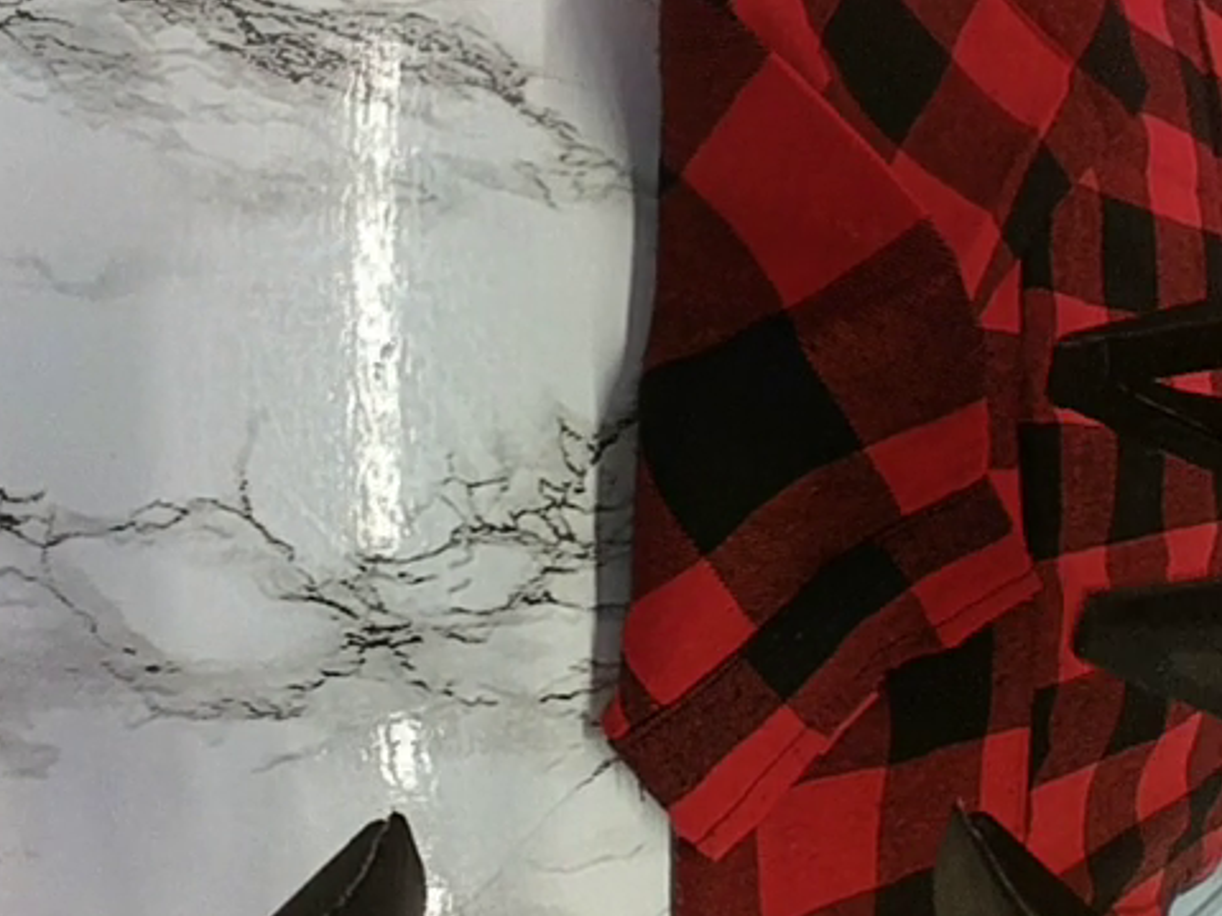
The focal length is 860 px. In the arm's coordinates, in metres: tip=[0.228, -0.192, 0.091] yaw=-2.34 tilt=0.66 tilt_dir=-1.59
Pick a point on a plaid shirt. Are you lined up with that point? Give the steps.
Plaid shirt: pixel (1008, 90)
Going straight down, the gripper lands at: (475, 683)
Error right in the picture: about 0.154 m
Error up in the picture: about 0.149 m
Picture right, in the arm's axes = (cos(yaw), sin(yaw)) = (cos(-2.34), sin(-2.34)) = (-0.696, -0.718)
Picture up, in the arm's axes = (-sin(yaw), cos(yaw)) = (0.718, -0.696)
Move = error right * picture right + error up * picture up = 0.154 * (-0.696, -0.718) + 0.149 * (0.718, -0.696) = (0.000, -0.214) m
Goal = tip + move = (0.228, -0.192) + (0.000, -0.214) = (0.228, -0.406) m
Length of the move = sqrt(0.000^2 + (-0.214)^2) = 0.214 m
Lined up (within 0.02 m)? 0.214 >= 0.02, so no
